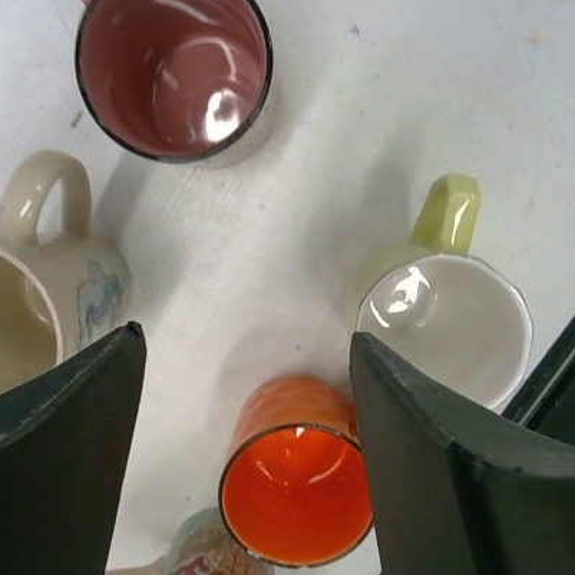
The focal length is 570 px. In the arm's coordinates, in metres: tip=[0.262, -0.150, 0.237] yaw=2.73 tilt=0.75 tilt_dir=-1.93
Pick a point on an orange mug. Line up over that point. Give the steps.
Orange mug: pixel (291, 496)
Going straight down, the gripper lands at: (275, 256)
Offset right in the picture ≈ 0.014 m
Offset up in the picture ≈ -0.153 m
Picture right, in the arm's axes = (cos(yaw), sin(yaw)) = (cos(2.73), sin(2.73)) = (-0.916, 0.400)
Picture up, in the arm's axes = (-sin(yaw), cos(yaw)) = (-0.400, -0.916)
Move = offset right × picture right + offset up × picture up = 0.014 × (-0.916, 0.400) + (-0.153) × (-0.400, -0.916) = (0.048, 0.146) m
New position = tip + move = (0.262, -0.150) + (0.048, 0.146) = (0.310, -0.004) m
Length of the move = √(0.048² + 0.146²) = 0.154 m
Lined up already (within 0.02 m)? 0.154 ≥ 0.02, so no
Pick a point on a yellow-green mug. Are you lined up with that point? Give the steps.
Yellow-green mug: pixel (432, 300)
Going straight down, the gripper lands at: (275, 256)
Offset right in the picture ≈ 0.102 m
Offset up in the picture ≈ -0.027 m
Picture right, in the arm's axes = (cos(yaw), sin(yaw)) = (cos(2.73), sin(2.73)) = (-0.916, 0.400)
Picture up, in the arm's axes = (-sin(yaw), cos(yaw)) = (-0.400, -0.916)
Move = offset right × picture right + offset up × picture up = 0.102 × (-0.916, 0.400) + (-0.027) × (-0.400, -0.916) = (-0.083, 0.066) m
New position = tip + move = (0.262, -0.150) + (-0.083, 0.066) = (0.179, -0.084) m
Length of the move = √((-0.083)² + 0.066²) = 0.106 m
Lined up (within 0.02 m)? 0.106 ≥ 0.02, so no
